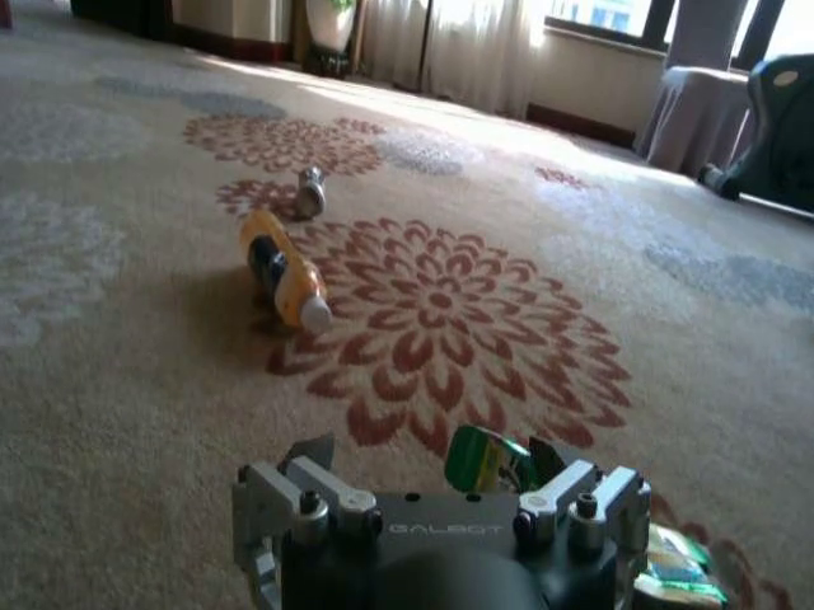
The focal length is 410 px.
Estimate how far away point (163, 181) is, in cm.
81.9
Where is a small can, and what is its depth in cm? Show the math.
Position in the image: (309, 192)
Endpoints: (310, 167), (310, 217)
Size in pixels = 217 - 167 = 50 px
Physical size ≈ 9.4 cm
Depth = focal length × physical size / size in pixels = 410 × 9.4 / 50 = 77.1 cm
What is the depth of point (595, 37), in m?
2.764
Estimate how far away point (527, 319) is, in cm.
65.0
